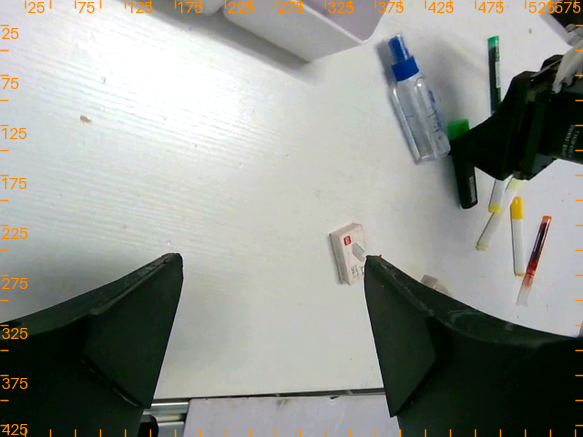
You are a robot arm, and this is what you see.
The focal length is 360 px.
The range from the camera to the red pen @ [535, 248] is 53.9 centimetres.
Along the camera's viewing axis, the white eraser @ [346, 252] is 35.0 centimetres out.
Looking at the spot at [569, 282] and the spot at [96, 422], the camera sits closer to the spot at [96, 422].
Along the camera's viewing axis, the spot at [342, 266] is 35.6 centimetres out.
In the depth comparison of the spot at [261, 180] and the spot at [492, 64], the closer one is the spot at [261, 180].
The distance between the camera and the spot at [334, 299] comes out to 37.1 centimetres.
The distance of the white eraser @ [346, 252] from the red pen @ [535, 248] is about 37.3 centimetres.
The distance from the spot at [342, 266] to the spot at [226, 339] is 13.1 centimetres.
